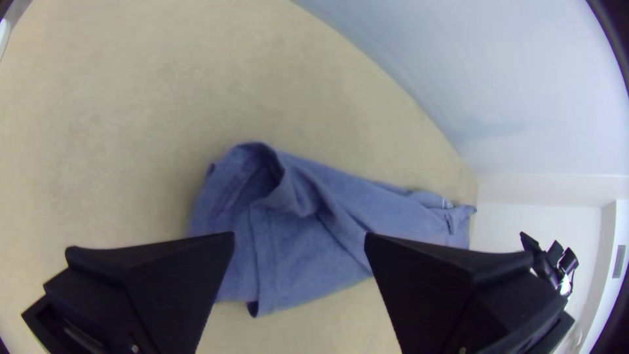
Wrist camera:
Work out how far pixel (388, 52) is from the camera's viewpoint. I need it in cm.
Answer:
Its depth is about 38.1 cm.
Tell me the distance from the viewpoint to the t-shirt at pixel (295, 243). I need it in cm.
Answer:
18.7 cm or so.
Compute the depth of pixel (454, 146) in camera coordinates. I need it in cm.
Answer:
It's about 72.1 cm away.
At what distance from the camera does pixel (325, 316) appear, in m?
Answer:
0.234 m or so.
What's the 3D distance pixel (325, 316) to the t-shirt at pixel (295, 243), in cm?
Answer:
The distance is about 12.3 cm.
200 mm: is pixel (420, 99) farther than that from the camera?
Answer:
Yes
